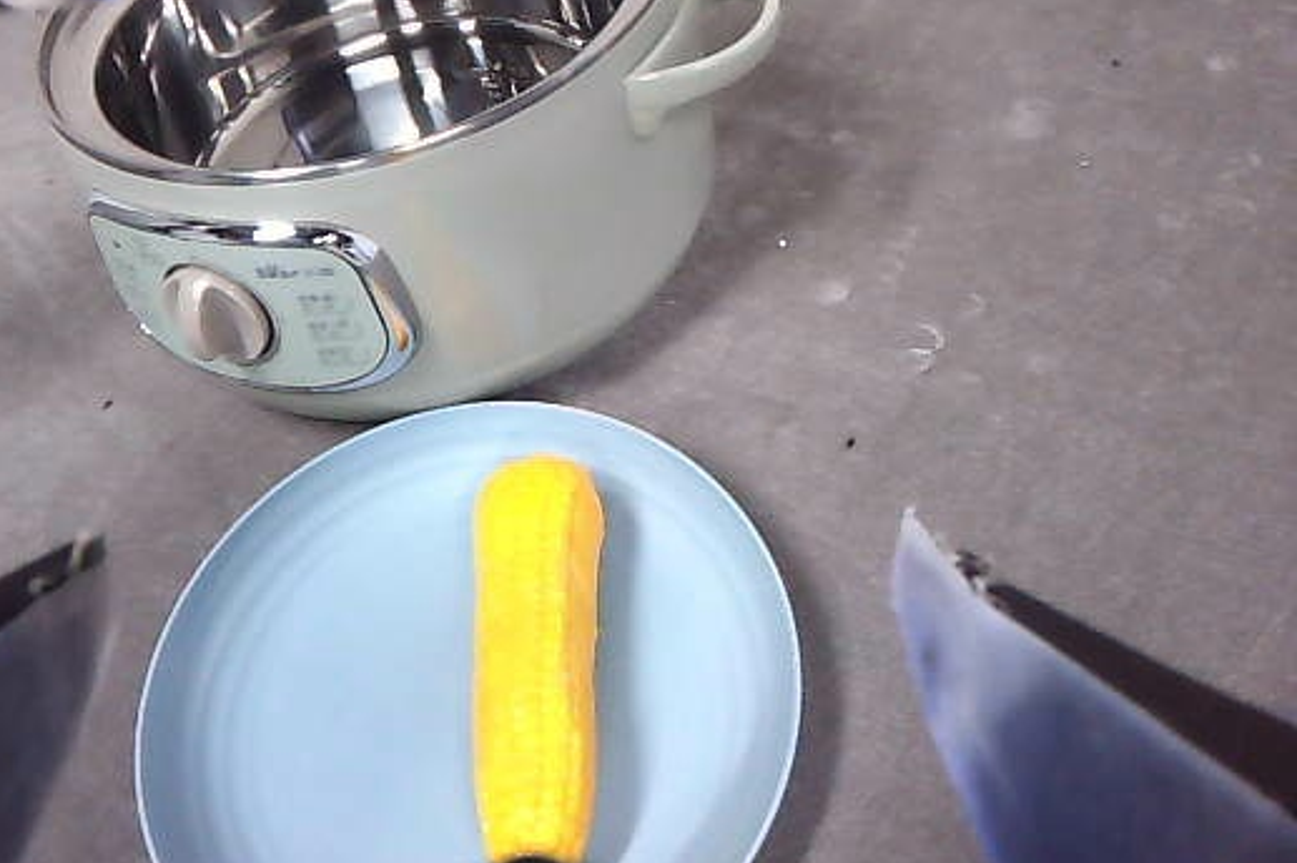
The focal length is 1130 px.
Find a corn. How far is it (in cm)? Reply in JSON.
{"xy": [540, 520], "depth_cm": 35.1}
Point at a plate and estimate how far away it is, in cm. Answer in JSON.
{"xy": [307, 809], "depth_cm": 33.5}
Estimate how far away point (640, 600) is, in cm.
35.8
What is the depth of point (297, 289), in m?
0.354
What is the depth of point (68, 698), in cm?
11.7
